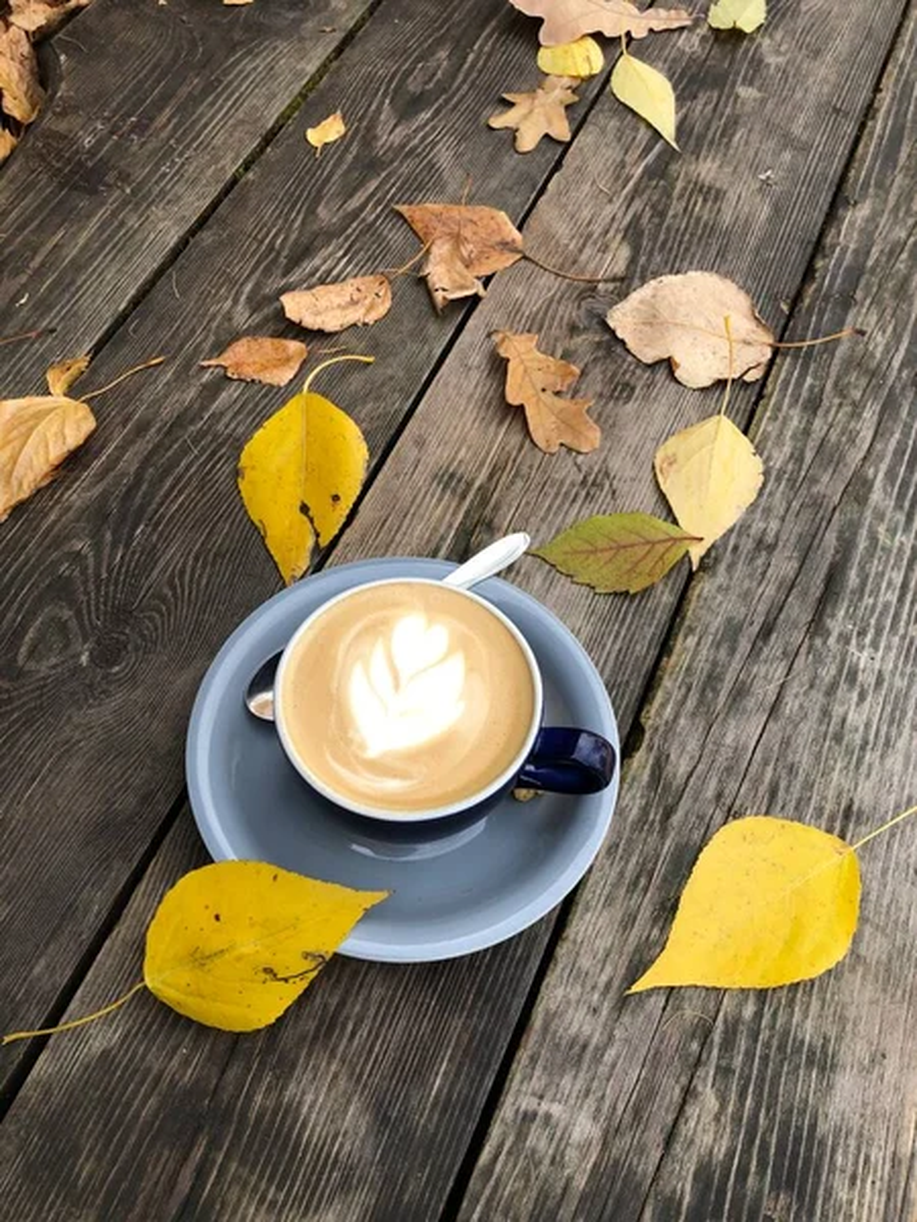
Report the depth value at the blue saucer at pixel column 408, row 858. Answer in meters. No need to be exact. 0.64 m.
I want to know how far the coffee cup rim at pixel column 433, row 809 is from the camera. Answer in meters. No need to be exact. 0.61 m.
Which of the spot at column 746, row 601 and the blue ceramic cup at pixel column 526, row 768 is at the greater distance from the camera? The spot at column 746, row 601.
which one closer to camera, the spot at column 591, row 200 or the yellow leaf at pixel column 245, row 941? The yellow leaf at pixel column 245, row 941.
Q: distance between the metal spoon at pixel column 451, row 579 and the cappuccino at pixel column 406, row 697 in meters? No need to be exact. 0.07 m.
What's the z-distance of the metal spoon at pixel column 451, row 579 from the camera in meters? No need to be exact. 0.69 m.
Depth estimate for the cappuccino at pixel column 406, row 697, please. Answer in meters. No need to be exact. 0.63 m.
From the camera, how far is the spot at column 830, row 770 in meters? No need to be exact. 0.72 m.
